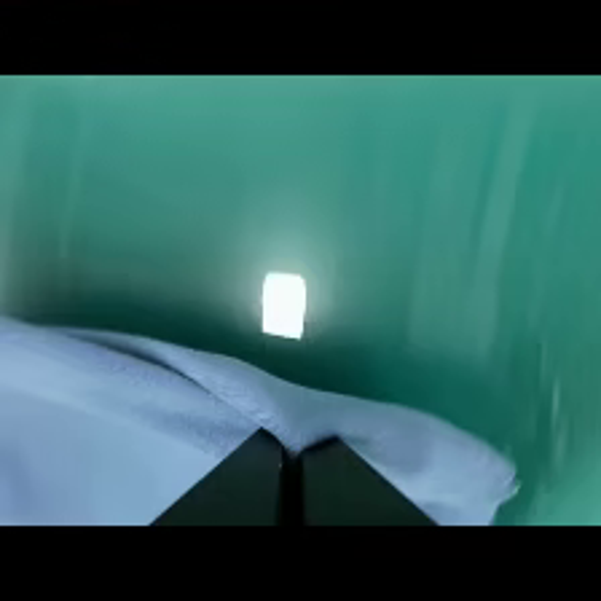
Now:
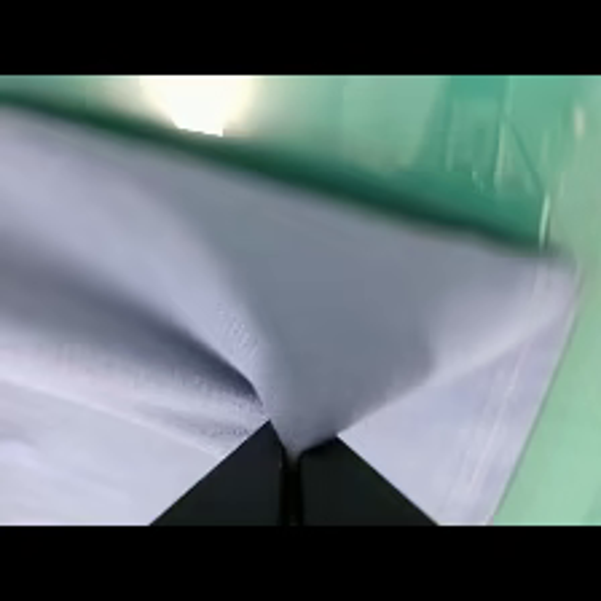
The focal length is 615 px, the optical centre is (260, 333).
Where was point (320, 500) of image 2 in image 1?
on the gripper
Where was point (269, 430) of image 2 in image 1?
on the gripper
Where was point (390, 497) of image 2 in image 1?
on the gripper
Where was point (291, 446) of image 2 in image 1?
on the gripper
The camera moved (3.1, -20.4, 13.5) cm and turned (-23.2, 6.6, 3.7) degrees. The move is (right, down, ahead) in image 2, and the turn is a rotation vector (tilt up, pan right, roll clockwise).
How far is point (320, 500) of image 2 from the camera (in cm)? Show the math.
Match in image 1: it moves with the camera, so can't triangulate
Depth by eye: about 12.7 cm
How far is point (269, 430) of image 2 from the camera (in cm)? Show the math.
Match in image 1: it moves with the camera, so can't triangulate
Depth by eye: about 15.4 cm
